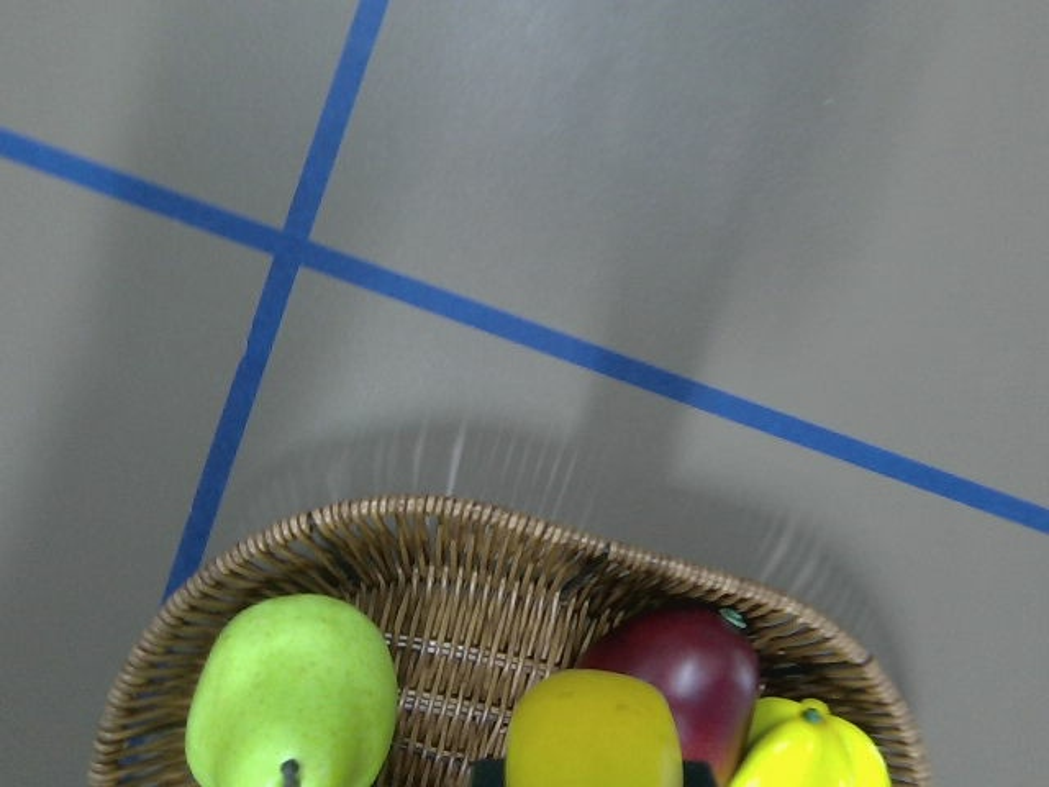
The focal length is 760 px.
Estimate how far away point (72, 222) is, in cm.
28.2
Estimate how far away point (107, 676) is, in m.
0.30
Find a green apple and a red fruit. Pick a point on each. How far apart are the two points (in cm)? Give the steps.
Green apple: pixel (292, 709), depth ≈ 22.7 cm
Red fruit: pixel (694, 651), depth ≈ 26.0 cm
Difference in the image plane ≈ 12.8 cm
Depth difference = 26.0 − 22.7 = 3.3 cm
Straight-line distance = √(difference in the image plane² + depth difference²) = √(12.8² + 3.3²) = 13.2 cm
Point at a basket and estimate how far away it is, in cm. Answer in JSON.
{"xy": [485, 597], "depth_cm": 29.7}
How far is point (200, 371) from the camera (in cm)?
29.1
